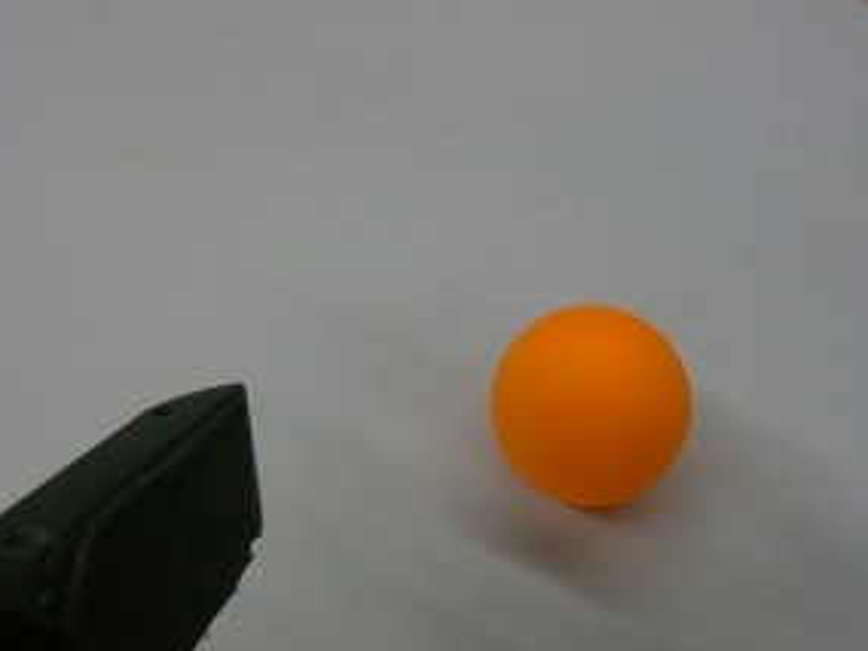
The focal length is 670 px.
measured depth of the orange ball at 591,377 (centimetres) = 11.7
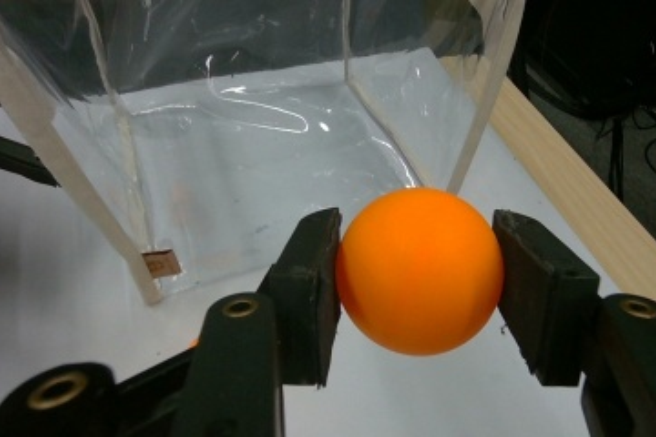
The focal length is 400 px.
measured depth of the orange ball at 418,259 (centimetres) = 8.5
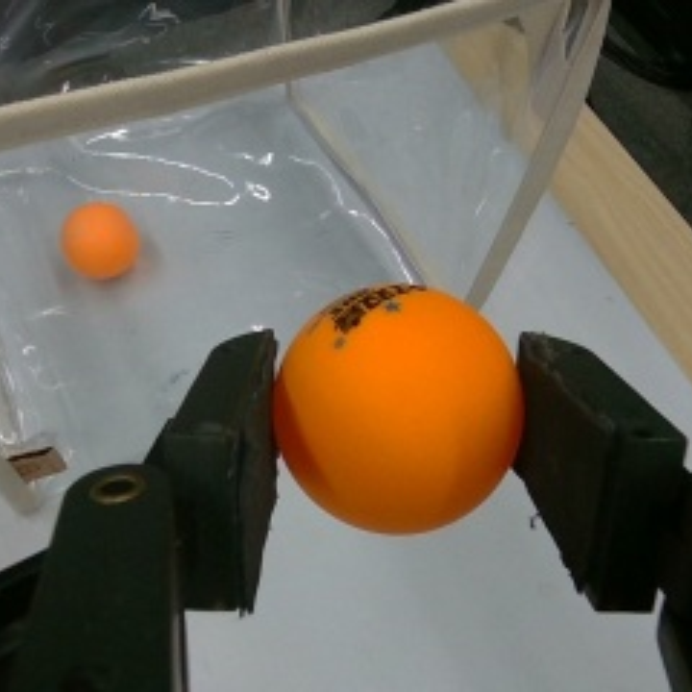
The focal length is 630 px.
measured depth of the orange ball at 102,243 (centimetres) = 32.2
